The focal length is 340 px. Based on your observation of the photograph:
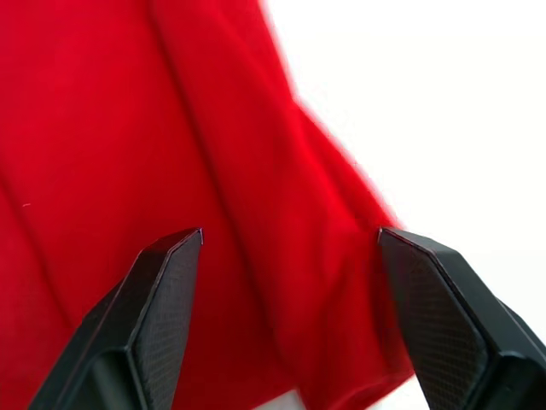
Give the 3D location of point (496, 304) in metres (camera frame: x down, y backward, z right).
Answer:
(0.019, -0.060, 0.041)

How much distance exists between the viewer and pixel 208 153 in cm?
11.0

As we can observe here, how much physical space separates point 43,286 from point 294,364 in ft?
0.256

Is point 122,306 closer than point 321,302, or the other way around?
point 122,306

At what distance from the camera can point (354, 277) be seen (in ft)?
0.303

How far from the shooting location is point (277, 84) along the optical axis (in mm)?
107

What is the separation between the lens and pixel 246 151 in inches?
4.07

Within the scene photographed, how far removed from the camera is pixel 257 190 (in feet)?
0.330

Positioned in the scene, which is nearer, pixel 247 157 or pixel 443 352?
pixel 443 352

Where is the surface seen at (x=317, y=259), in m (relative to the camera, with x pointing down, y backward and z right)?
(0.016, -0.093, 0.012)

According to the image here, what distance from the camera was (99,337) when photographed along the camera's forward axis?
0.186ft

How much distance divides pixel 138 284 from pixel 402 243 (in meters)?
0.061

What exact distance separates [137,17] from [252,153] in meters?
0.074

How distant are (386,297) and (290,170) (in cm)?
4.5

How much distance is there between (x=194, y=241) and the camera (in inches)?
3.53

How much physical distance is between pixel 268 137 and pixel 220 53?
0.034 metres

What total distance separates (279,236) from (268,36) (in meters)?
0.070

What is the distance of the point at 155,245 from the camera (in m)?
0.081

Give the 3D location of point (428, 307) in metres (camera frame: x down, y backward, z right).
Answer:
(0.023, -0.071, 0.033)

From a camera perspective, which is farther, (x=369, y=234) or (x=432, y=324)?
(x=369, y=234)

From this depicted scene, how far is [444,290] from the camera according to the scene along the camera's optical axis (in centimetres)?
6.6
